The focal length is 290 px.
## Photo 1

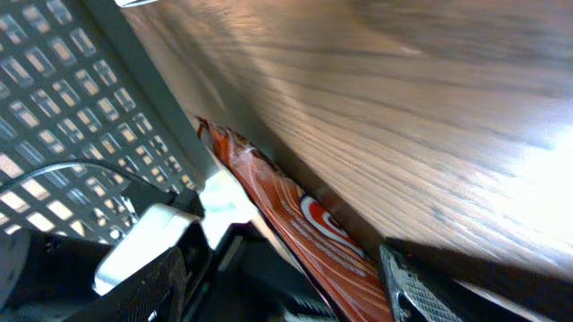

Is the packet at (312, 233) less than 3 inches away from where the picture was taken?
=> no
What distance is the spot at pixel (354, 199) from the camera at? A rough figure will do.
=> 4 inches.
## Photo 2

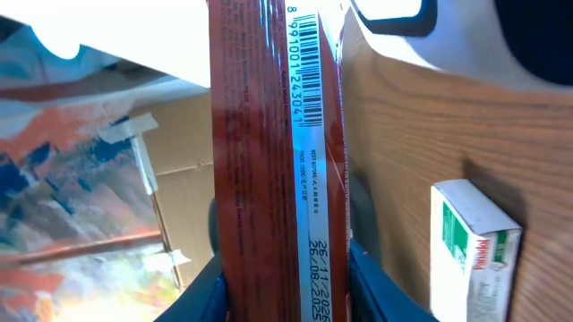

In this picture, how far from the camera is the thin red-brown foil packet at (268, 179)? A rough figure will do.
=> I'd say 3 inches.
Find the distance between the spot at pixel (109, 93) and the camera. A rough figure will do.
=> It's roughly 35 inches from the lens.
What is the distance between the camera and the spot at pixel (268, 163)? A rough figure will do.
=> Looks like 3 inches.
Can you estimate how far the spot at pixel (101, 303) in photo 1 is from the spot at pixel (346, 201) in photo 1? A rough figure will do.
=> Roughly 3 inches.
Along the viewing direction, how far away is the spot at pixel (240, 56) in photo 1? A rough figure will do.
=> Maybe 4 inches.
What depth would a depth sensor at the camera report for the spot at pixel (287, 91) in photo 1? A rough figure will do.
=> The spot at pixel (287, 91) in photo 1 sits about 3 inches away.
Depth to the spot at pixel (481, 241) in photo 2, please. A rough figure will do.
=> About 6 inches.
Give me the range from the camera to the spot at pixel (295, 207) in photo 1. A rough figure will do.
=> I'd estimate 5 inches.
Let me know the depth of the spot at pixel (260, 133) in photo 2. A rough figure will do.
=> Roughly 3 inches from the viewpoint.
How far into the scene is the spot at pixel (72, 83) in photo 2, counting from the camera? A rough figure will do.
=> About 35 inches from the camera.
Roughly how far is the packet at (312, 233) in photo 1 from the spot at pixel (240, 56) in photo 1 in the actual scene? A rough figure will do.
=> The distance is about 3 inches.
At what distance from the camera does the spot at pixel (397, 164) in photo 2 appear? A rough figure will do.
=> It's 13 inches away.
